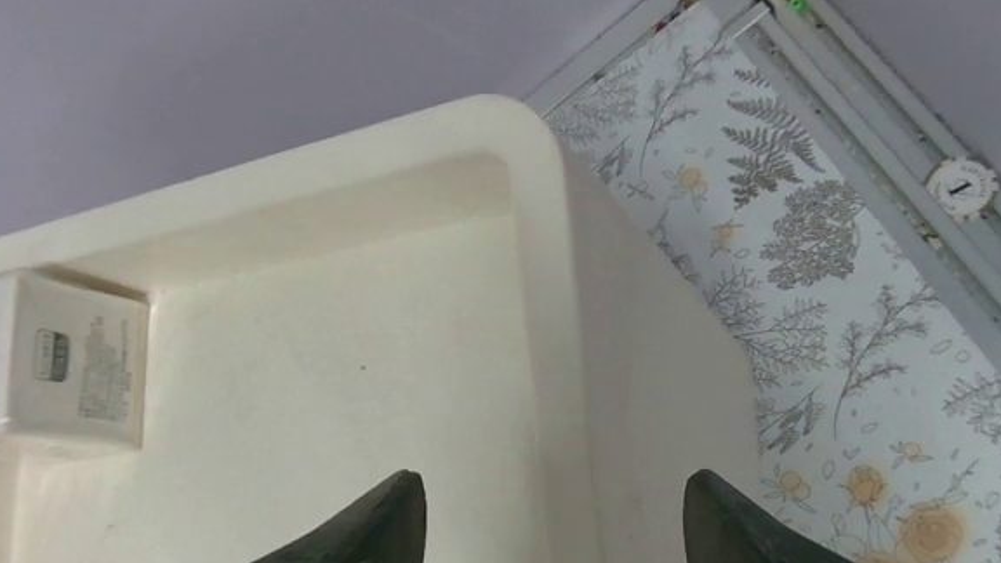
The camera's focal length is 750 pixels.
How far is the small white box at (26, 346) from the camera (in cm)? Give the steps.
True span ≈ 5.2 cm
Endpoints: (26, 273), (28, 433)
Span in the image = √((28 - 26)² + (433 - 273)²) = 160 px
Distance = focal length · true span / span in the image = 750 · 5.2 / 160 = 24.4 cm
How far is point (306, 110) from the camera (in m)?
0.463
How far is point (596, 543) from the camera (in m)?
0.177
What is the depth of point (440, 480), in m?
0.225
